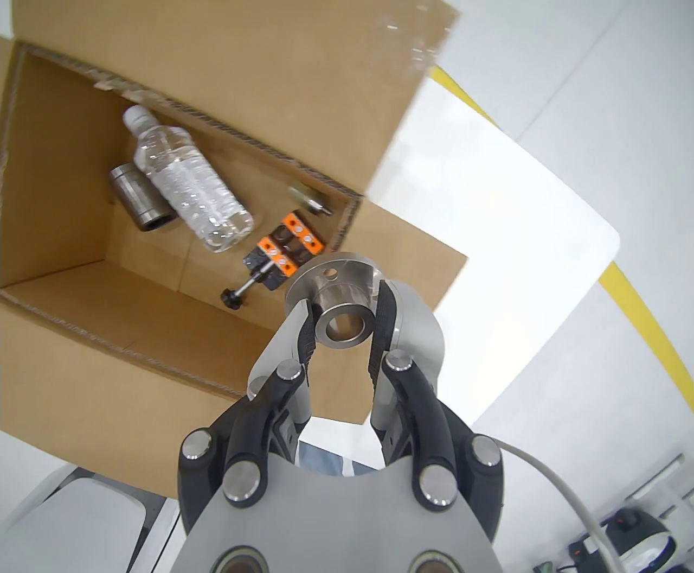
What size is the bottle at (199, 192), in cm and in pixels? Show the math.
True size ~ 18.9 cm
Opposite edges: (128, 109), (240, 239)
Apparent size = sqrt((240 - 128)**2 + (239 - 109)**2) = 172 px
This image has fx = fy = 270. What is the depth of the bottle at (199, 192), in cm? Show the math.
Distance from the camera = focal length * true size / apparent size = 270 * 18.9 / 172 = 29.7 cm
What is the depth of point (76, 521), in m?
0.347
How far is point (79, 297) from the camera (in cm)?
28.3
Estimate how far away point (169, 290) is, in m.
0.386
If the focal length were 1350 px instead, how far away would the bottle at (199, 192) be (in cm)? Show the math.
Distance from the camera = focal length * true size / apparent size = 1350 * 18.9 / 172 = 148.3 cm
